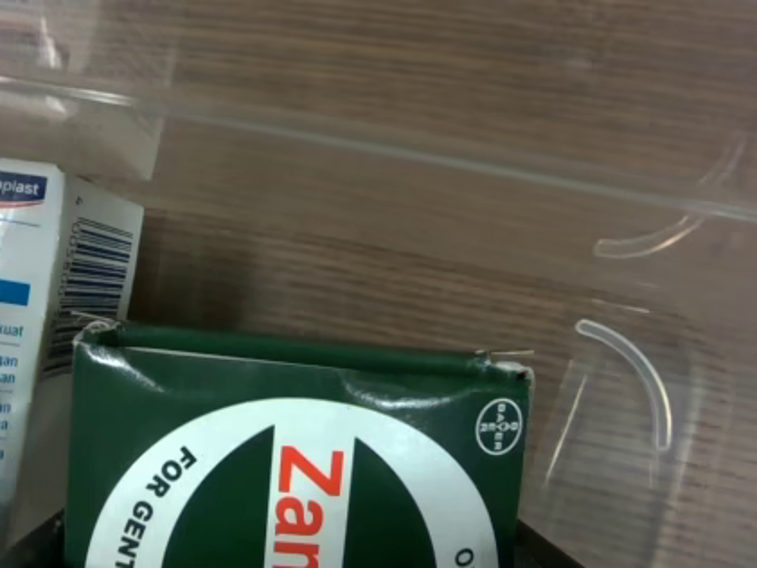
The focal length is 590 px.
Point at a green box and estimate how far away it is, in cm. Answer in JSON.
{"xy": [297, 468], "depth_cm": 7.3}
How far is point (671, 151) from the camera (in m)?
0.119
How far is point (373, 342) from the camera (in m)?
0.127
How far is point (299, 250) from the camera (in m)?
0.129
